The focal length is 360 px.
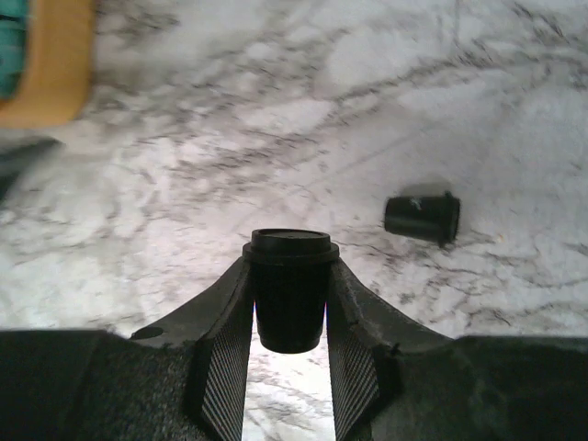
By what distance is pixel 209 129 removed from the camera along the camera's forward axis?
304mm

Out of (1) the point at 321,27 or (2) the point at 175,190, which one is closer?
(1) the point at 321,27

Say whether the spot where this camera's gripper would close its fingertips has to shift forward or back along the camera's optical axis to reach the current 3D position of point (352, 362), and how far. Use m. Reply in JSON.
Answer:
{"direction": "back", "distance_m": 0.068}

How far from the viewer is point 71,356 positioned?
3.6 centimetres

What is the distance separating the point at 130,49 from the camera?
0.331m

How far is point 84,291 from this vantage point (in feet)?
1.122

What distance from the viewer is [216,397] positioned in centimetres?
8.2

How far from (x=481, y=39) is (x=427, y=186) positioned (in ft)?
0.340

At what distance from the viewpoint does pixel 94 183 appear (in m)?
0.341

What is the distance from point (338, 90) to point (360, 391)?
24.0 cm

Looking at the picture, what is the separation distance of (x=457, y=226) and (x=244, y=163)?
0.543ft

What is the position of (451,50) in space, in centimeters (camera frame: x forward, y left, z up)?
(24.6, -10.7, 11.8)

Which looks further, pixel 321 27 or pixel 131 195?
pixel 131 195

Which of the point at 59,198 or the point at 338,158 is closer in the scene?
the point at 338,158

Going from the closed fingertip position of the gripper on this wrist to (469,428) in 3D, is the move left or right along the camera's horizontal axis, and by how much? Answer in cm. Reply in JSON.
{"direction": "right", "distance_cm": 2.2}

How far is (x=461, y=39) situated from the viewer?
244 mm

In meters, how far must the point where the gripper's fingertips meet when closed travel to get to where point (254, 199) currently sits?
0.148

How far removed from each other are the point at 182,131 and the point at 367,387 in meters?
0.292

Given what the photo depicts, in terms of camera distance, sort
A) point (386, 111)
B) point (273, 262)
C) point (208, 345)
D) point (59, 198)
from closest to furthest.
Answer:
point (208, 345) → point (273, 262) → point (386, 111) → point (59, 198)

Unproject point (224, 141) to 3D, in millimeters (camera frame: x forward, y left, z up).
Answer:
(299, 59, 67)

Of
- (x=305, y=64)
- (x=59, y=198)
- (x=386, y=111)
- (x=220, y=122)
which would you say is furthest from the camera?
(x=59, y=198)

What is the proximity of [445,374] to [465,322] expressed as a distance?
227 mm

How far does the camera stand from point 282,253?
0.431ft

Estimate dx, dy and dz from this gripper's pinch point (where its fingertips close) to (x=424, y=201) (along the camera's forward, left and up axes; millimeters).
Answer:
(85, -89, 31)

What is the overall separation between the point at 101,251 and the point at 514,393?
366 millimetres

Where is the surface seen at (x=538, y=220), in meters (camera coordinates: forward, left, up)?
(0.226, -0.154, 0.001)

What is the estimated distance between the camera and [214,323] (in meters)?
0.083
